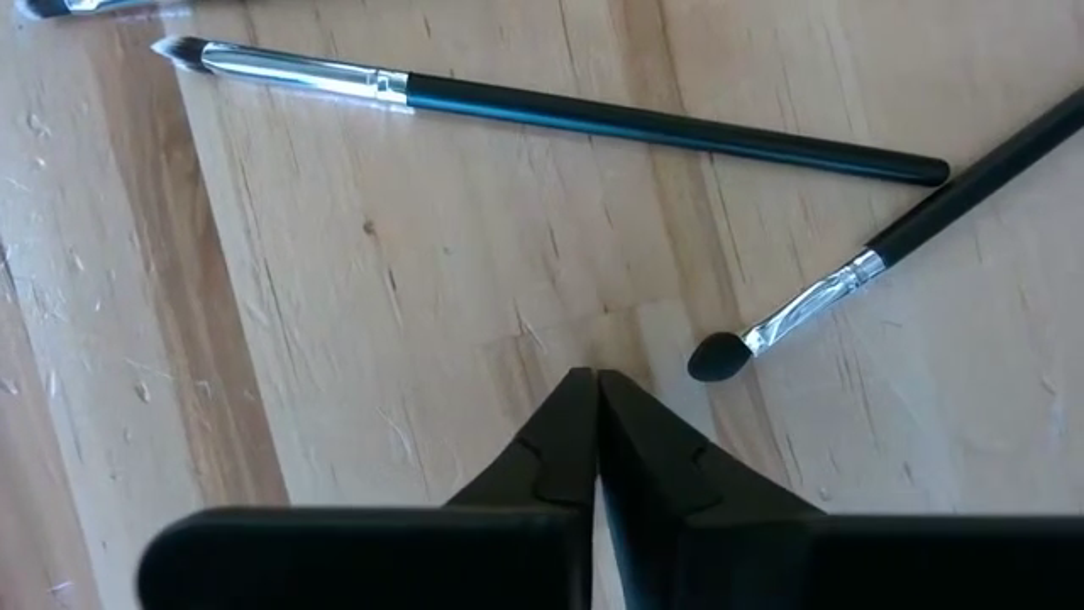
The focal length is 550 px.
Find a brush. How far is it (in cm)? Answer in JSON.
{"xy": [415, 90], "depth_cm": 10.5}
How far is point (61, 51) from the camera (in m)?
0.109
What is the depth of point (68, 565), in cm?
11.2
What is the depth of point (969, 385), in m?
0.108
